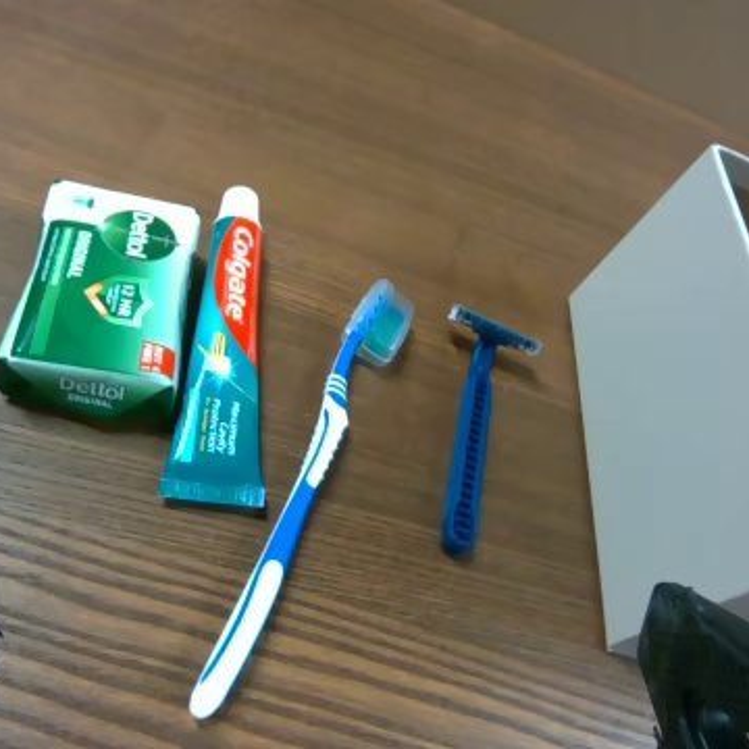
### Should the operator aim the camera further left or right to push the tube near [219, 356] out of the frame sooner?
Right.

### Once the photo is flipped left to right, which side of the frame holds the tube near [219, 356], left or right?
Right.

